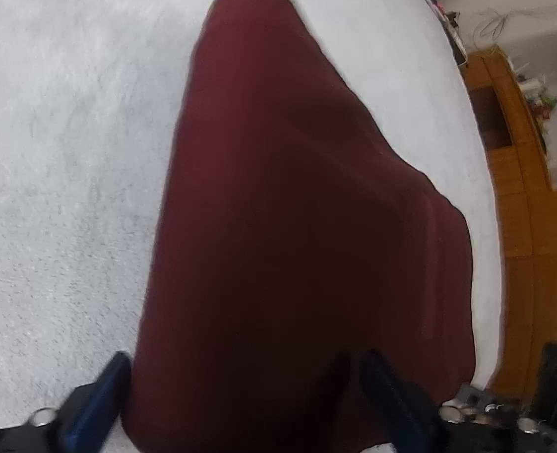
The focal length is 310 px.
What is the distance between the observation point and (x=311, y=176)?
0.16m

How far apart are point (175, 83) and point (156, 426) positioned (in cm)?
16.5

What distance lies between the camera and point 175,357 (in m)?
0.10

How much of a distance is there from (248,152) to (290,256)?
49 mm

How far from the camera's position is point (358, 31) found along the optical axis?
340 millimetres

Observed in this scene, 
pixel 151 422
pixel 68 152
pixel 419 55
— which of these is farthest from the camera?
pixel 419 55

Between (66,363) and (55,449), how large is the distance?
0.06 m

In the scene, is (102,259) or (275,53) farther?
(275,53)

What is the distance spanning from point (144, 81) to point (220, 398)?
15.3cm

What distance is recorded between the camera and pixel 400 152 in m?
0.30

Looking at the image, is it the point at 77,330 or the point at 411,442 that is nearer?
the point at 411,442

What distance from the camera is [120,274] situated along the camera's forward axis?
11.8cm

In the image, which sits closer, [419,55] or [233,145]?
[233,145]

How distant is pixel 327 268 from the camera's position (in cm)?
14.9

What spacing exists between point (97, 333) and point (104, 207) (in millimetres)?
54

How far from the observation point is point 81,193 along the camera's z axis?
112mm

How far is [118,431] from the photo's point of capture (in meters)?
0.10

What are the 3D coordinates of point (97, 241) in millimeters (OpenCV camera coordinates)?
(-76, 5, 114)

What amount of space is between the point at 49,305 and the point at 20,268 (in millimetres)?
20

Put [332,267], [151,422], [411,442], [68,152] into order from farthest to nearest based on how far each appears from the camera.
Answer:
[332,267] > [68,152] > [151,422] > [411,442]

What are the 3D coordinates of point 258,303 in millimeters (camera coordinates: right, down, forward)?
(-8, 30, 117)

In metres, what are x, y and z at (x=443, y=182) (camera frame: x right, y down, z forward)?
(0.228, -0.067, 0.381)

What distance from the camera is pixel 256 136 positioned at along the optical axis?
0.455 ft
